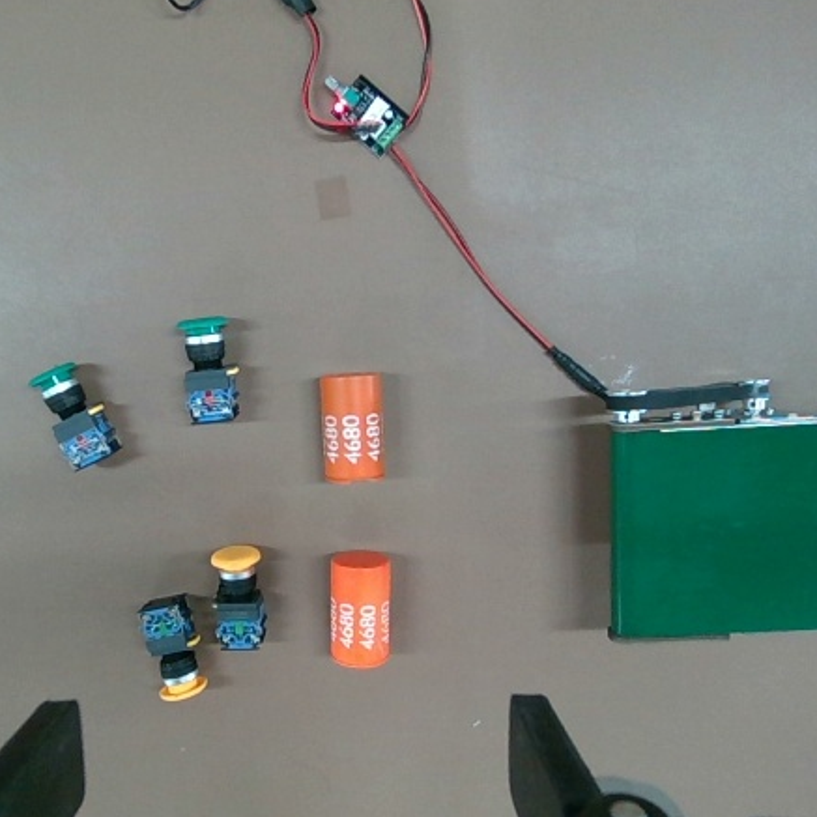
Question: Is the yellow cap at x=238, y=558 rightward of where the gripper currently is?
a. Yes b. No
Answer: b. No

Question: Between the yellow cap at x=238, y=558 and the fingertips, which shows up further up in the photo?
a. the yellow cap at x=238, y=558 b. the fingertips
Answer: a. the yellow cap at x=238, y=558

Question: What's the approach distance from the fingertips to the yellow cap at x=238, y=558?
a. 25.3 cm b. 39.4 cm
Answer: b. 39.4 cm

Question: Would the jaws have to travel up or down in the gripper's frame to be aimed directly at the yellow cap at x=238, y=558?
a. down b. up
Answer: a. down

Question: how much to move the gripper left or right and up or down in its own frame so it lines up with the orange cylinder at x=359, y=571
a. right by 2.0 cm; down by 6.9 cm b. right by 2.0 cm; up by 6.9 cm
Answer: a. right by 2.0 cm; down by 6.9 cm

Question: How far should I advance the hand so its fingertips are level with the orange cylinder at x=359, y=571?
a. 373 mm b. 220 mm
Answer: a. 373 mm

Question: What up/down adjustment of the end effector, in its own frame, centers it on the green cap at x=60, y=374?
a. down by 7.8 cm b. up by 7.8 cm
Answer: b. up by 7.8 cm

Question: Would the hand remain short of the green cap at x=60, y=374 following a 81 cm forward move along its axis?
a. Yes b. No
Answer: b. No

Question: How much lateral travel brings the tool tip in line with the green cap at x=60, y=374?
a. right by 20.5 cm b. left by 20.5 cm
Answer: b. left by 20.5 cm

